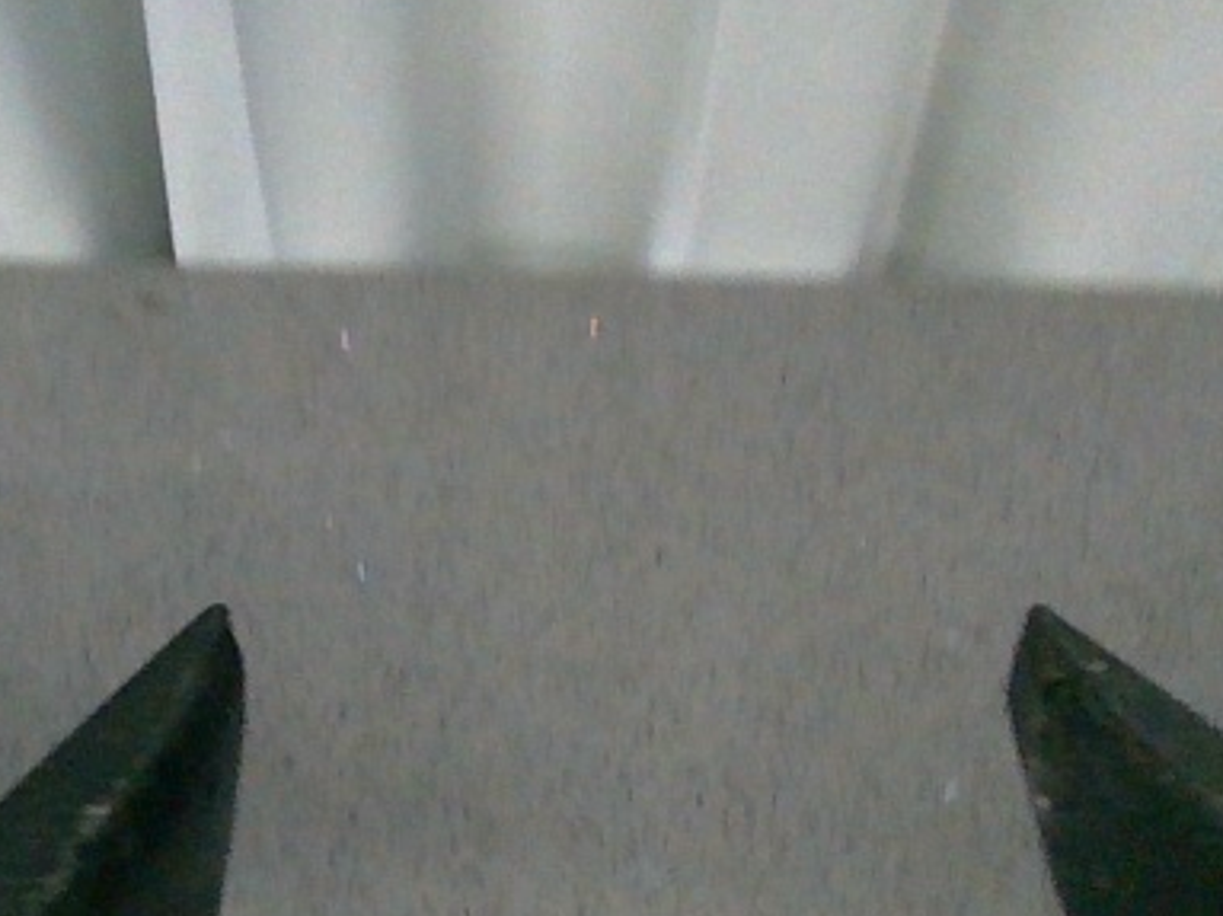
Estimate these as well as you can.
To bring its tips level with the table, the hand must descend 10 inches.
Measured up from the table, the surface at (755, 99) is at 4 inches.
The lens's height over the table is 13 inches.
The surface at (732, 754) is 0 inches above the table.
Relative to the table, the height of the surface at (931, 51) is 4 inches.
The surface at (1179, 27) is 5 inches above the table.
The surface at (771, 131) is 3 inches above the table.
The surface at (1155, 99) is 4 inches above the table.
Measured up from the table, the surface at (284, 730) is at 0 inches.
